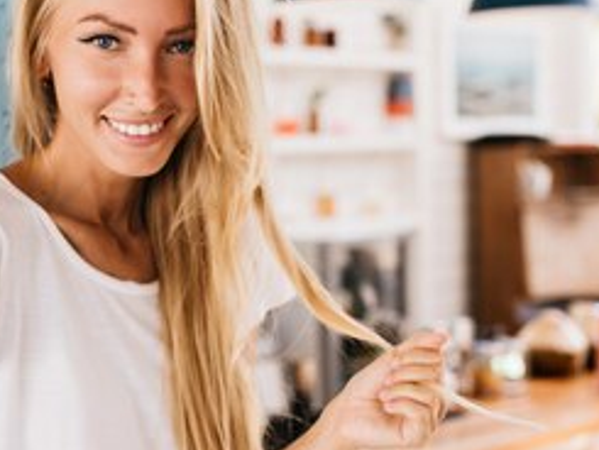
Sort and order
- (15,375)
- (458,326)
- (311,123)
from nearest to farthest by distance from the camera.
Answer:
(15,375), (458,326), (311,123)

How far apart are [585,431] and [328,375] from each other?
1756 millimetres

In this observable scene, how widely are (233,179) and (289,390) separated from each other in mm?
2191

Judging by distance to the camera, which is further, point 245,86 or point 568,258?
point 568,258

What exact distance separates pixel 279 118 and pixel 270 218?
205 inches

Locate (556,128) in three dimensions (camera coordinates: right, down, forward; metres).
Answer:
(1.58, -0.59, 8.55)

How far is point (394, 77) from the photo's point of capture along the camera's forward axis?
7.49 m

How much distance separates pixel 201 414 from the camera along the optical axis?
1.46m

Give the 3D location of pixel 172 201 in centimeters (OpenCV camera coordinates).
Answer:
(-15, -3, 153)

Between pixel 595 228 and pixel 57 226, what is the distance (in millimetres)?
6697

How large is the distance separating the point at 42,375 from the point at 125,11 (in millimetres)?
379

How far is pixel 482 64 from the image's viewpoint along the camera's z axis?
26.0 ft

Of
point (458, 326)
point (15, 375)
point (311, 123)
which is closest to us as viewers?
point (15, 375)

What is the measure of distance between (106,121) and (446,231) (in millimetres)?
6426

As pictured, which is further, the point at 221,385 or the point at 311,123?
the point at 311,123

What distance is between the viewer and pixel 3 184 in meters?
1.37

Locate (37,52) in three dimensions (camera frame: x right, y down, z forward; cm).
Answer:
(-28, -19, 145)

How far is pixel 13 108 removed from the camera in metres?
1.50

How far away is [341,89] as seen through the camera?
7.20 metres

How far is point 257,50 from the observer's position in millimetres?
1437

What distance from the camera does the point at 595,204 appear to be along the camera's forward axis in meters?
7.80

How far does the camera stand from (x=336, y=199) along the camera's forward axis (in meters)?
7.10

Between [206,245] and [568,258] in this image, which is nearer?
[206,245]
